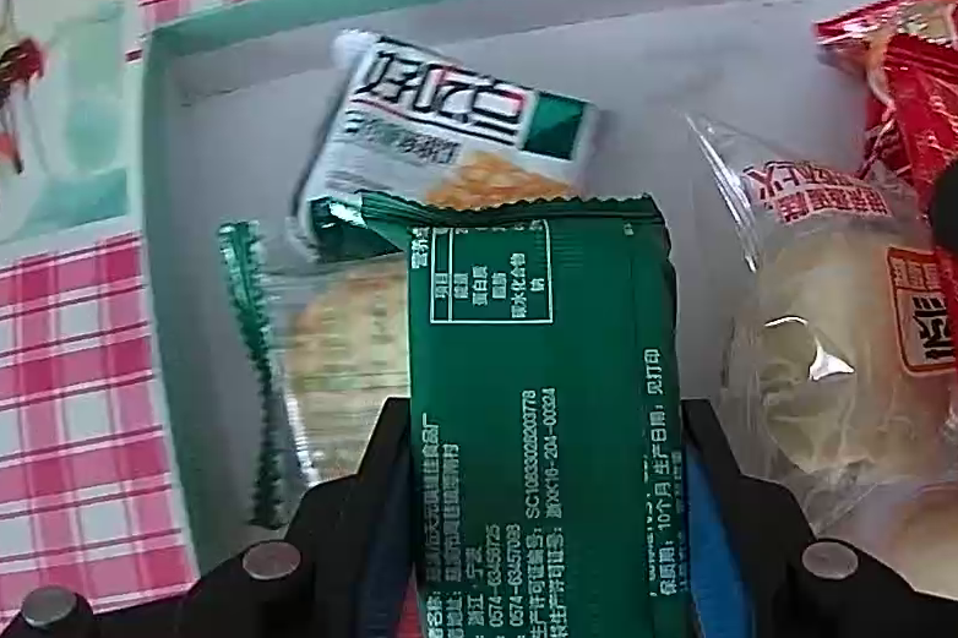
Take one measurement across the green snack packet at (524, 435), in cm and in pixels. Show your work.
Physical size ~ 3.8 cm
Edges: (414, 441), (678, 427)
Apparent size = sqrt((678 - 414)**2 + (441 - 427)**2) = 264 px
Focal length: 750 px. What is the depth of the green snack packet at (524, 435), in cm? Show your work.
Distance = focal length * physical size / apparent size = 750 * 3.8 / 264 = 10.8 cm
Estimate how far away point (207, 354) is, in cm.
16.0
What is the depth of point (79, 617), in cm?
6.3
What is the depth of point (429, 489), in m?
0.100
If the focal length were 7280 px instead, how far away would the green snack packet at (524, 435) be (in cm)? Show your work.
Distance = focal length * physical size / apparent size = 7280 * 3.8 / 264 = 104.8 cm
